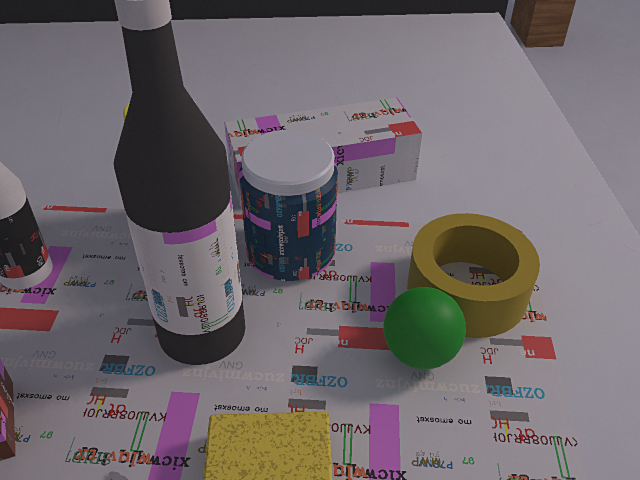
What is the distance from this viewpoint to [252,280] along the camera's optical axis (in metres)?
0.616

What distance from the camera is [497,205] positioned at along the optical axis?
700mm

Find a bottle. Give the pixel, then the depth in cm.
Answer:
(177, 197), 42.3 cm

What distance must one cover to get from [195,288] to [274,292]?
13.3 centimetres

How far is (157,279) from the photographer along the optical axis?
479 mm

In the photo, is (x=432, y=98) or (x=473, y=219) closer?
(x=473, y=219)

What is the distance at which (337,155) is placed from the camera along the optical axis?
0.677 metres

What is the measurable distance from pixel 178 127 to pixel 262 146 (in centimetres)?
16.8

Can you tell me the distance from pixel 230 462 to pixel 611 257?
422mm

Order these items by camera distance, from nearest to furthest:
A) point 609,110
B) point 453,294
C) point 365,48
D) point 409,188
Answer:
point 453,294, point 409,188, point 365,48, point 609,110

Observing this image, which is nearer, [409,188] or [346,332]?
[346,332]

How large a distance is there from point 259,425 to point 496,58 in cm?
68.5

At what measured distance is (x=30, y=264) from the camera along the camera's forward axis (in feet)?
1.946

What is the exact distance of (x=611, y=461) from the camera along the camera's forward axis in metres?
0.484

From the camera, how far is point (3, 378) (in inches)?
19.83

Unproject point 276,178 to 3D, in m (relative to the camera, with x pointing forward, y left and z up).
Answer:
(0.538, 0.036, 0.051)

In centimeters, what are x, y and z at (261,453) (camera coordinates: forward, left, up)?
(45.5, 4.1, -14.9)

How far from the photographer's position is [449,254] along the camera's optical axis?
0.626 meters
